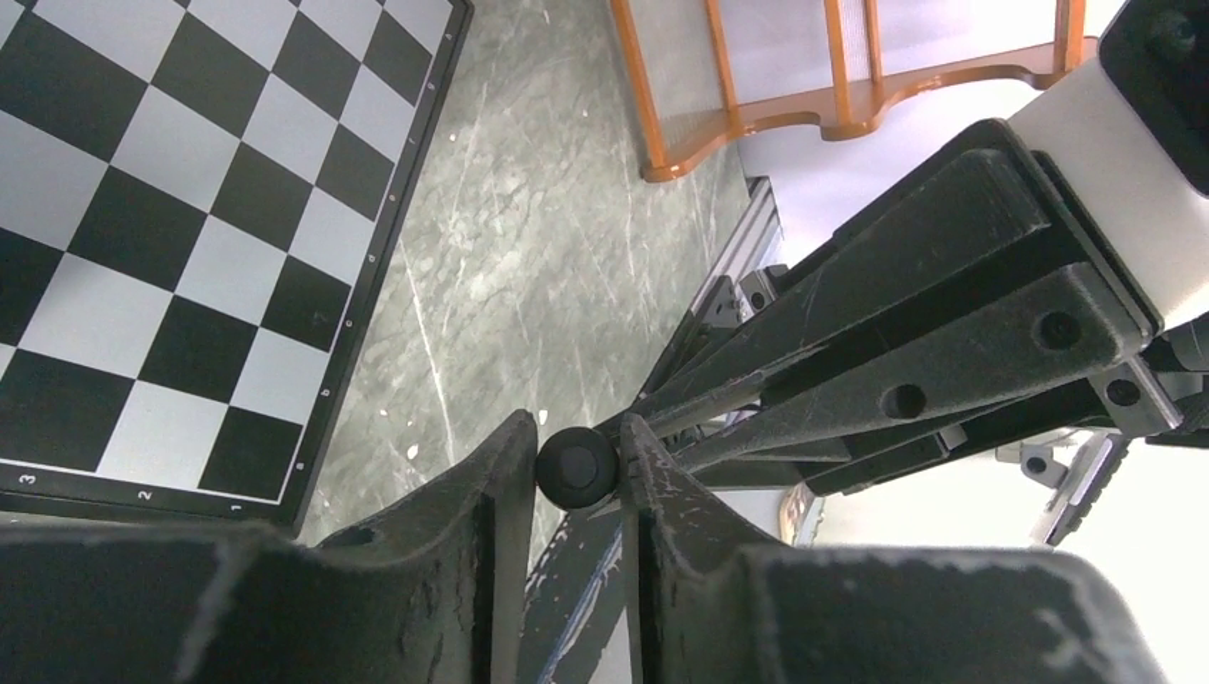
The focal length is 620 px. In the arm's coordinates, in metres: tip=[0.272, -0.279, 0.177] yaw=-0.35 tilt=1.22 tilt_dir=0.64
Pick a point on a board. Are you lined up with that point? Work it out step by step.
Board: pixel (215, 121)
Going straight down, the gripper lands at: (254, 391)
Offset right in the image ≈ -0.017 m
Offset up in the image ≈ 0.099 m
Image right, in the arm's axes = (cos(yaw), sin(yaw)) = (cos(-0.35), sin(-0.35)) = (0.939, -0.343)
Image up, in the arm's axes = (-sin(yaw), cos(yaw)) = (0.343, 0.939)
Move = offset right * image right + offset up * image up = -0.017 * (0.939, -0.343) + 0.099 * (0.343, 0.939) = (0.018, 0.099) m
New position = tip + move = (0.272, -0.279) + (0.018, 0.099) = (0.290, -0.180) m
Distance to move = sqrt(0.018^2 + 0.099^2) = 0.101 m
Lined up (within 0.02 m)? 0.101 >= 0.02, so no
